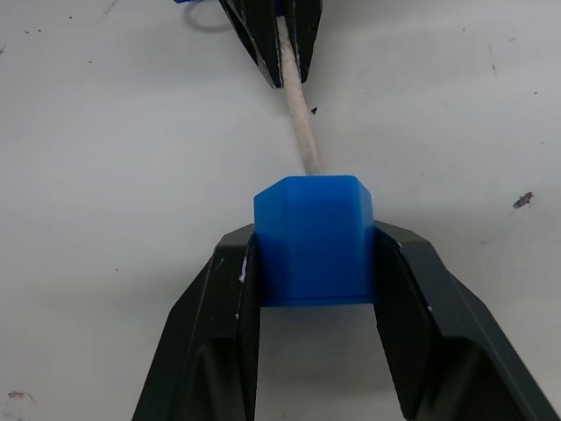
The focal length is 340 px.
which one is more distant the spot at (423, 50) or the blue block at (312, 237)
the spot at (423, 50)
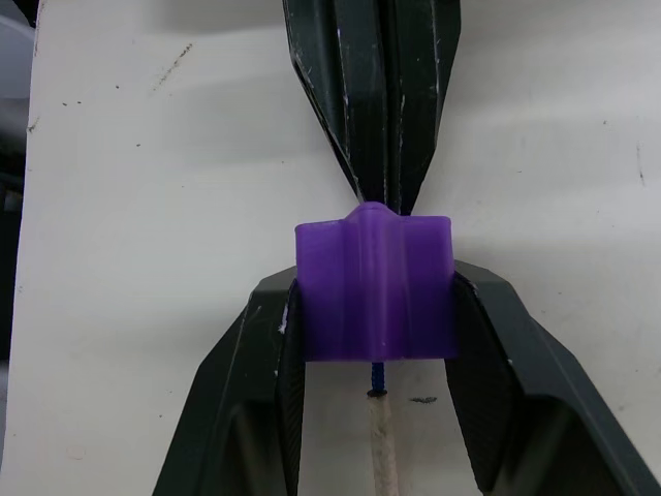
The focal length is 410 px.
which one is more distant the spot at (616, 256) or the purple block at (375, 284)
the spot at (616, 256)
